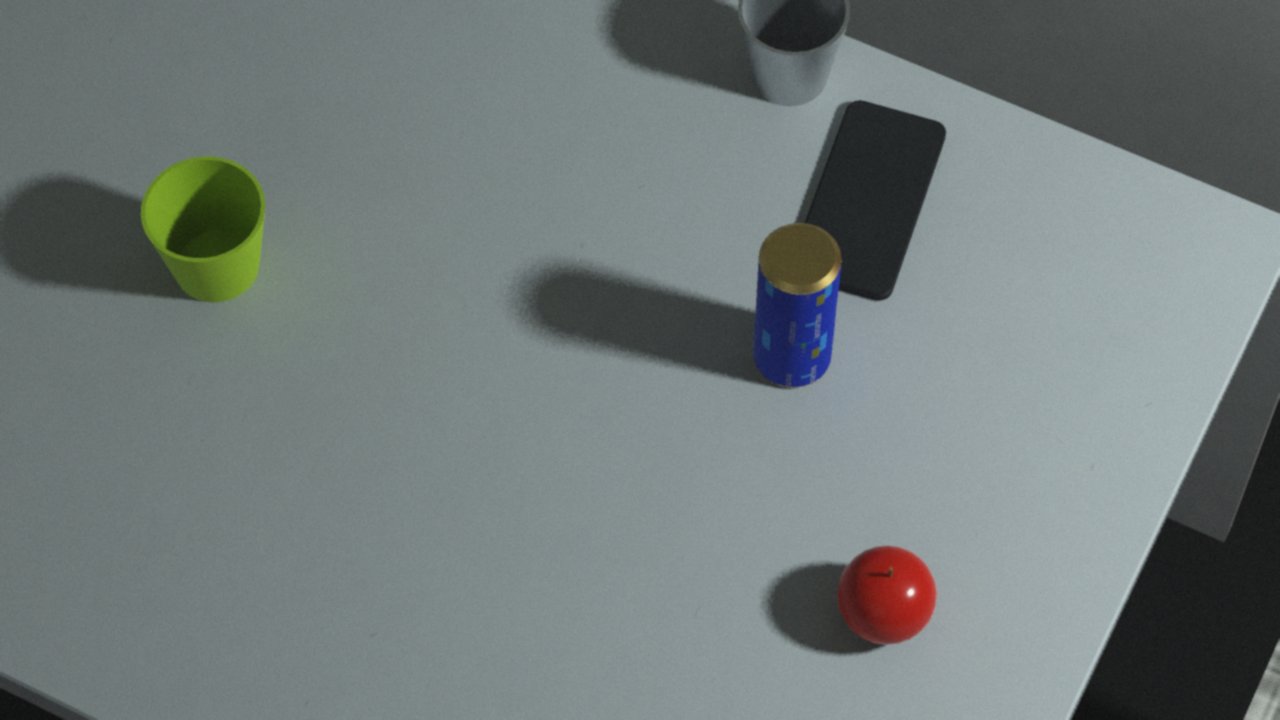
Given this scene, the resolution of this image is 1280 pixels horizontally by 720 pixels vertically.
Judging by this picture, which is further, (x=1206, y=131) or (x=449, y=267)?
(x=1206, y=131)

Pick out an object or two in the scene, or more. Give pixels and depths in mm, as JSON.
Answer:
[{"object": "can", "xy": [796, 304], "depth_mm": 1995}, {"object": "cup", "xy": [792, 45], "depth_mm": 2228}]

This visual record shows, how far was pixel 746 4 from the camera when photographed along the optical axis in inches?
85.24

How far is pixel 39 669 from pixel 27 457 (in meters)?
0.155

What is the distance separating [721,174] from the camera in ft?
7.154

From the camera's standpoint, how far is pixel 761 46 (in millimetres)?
2136

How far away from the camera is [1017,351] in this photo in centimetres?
211.1

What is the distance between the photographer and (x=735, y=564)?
6.677 feet

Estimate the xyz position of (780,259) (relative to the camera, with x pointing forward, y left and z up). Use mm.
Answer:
(1991, -90, 64)

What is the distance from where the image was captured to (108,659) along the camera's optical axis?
2.004 m

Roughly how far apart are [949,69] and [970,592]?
0.717 metres

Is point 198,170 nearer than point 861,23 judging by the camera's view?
Yes

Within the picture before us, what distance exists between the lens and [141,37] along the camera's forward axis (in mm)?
2239

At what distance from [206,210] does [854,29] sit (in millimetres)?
716

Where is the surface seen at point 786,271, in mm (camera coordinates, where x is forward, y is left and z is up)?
(1987, -94, 56)

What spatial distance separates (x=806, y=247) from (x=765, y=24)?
0.878ft

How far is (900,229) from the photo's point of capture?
2.149 m

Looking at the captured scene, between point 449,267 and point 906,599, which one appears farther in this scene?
point 449,267
